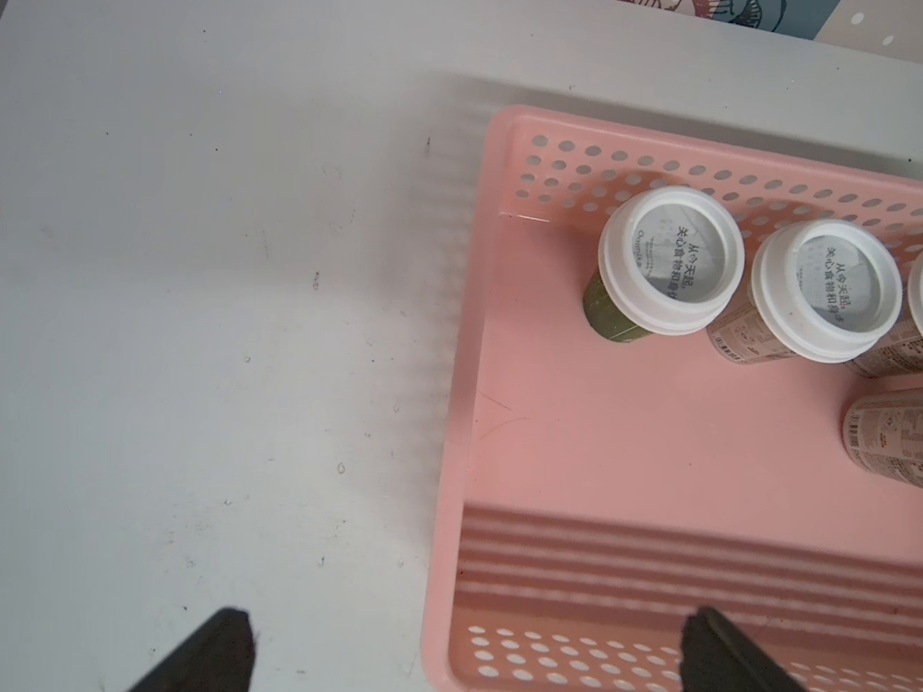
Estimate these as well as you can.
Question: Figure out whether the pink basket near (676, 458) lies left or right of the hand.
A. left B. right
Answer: B.

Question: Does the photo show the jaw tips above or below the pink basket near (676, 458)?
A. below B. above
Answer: A.

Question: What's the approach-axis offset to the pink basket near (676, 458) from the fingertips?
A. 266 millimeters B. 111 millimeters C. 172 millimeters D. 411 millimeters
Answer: C.

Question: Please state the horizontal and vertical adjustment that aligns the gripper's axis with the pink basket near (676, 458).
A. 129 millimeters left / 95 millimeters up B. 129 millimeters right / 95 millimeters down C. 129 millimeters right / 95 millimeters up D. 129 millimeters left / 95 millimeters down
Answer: B.

